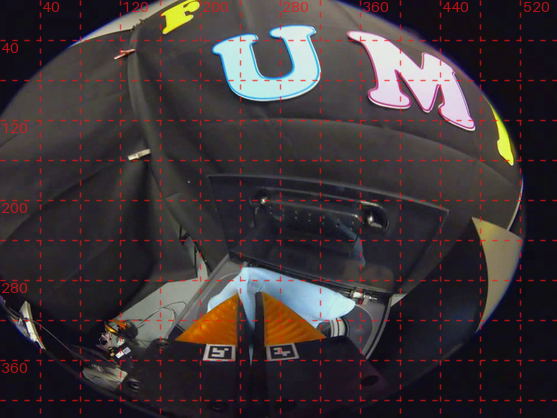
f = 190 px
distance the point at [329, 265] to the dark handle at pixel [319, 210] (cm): 13.8
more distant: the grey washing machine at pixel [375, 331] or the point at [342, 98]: point at [342, 98]
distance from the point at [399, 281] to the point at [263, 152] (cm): 55.4
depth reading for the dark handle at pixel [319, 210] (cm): 22.8
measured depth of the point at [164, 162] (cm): 74.2
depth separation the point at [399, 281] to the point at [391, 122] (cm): 12.5
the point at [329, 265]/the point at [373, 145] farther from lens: point at [373, 145]
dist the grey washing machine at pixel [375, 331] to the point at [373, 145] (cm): 49.9
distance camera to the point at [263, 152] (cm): 59.8
